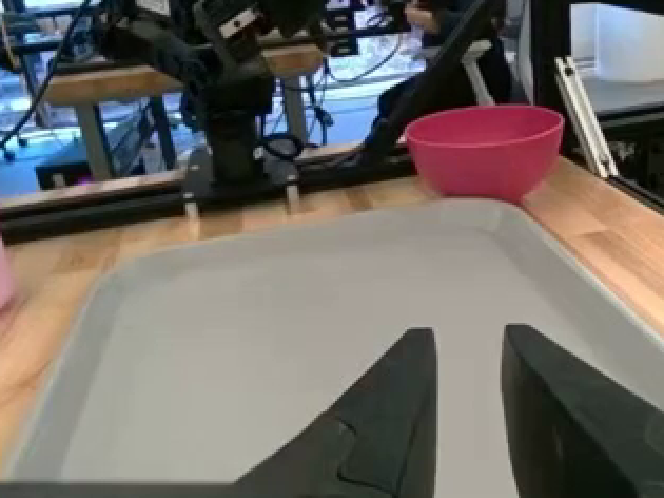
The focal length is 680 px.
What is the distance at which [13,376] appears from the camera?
495mm

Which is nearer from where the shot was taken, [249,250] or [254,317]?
[254,317]

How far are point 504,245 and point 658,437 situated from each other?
50.2 cm

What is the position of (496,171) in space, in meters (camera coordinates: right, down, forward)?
(0.145, -0.068, 0.588)

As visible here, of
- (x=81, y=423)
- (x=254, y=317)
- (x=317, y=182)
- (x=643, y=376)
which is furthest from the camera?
(x=317, y=182)

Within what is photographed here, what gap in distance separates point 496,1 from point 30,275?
524mm

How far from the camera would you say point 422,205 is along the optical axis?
610mm

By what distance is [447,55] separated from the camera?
2.311 ft

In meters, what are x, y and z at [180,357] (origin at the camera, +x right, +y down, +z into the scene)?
(-0.101, 0.073, 0.477)

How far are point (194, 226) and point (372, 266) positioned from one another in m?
0.23

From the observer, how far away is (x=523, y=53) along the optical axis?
0.72m

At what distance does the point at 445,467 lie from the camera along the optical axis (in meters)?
0.34

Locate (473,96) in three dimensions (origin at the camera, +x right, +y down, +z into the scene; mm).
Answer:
(154, -165, 725)

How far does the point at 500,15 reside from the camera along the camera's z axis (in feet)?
2.31

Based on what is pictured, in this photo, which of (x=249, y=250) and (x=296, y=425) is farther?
(x=249, y=250)

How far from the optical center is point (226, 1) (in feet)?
1.78

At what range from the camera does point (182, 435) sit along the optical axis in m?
0.40

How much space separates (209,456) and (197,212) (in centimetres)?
39.5

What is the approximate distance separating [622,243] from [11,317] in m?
0.50

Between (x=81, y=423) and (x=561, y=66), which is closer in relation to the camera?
(x=81, y=423)

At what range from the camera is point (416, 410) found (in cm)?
7.5

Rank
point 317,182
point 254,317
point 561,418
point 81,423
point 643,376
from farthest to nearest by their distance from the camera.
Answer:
point 317,182 → point 254,317 → point 81,423 → point 643,376 → point 561,418

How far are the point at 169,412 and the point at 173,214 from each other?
0.37 meters
